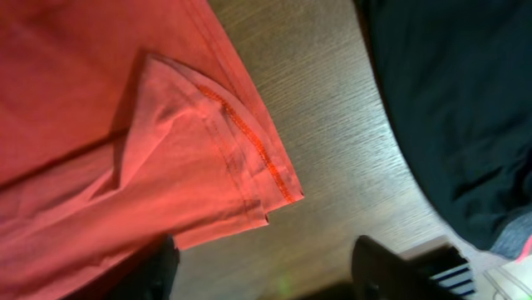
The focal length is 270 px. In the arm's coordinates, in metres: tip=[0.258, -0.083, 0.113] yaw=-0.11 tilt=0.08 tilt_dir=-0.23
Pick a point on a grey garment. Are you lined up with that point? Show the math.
Grey garment: pixel (509, 245)
Going straight down, the gripper lands at: (251, 125)
Gap right in the picture ≈ 0.250 m
Gap up in the picture ≈ -0.122 m
Picture right, in the arm's axes = (cos(yaw), sin(yaw)) = (cos(-0.11), sin(-0.11)) = (0.994, -0.110)
Picture up, in the arm's axes = (-sin(yaw), cos(yaw)) = (0.110, 0.994)
Move = gap right × picture right + gap up × picture up = 0.250 × (0.994, -0.110) + (-0.122) × (0.110, 0.994) = (0.235, -0.149) m
New position = tip + move = (0.258, -0.083) + (0.235, -0.149) = (0.493, -0.232) m
Distance to move = √(0.235² + (-0.149)²) = 0.278 m
Lined up (within 0.02 m)? 0.278 ≥ 0.02, so no
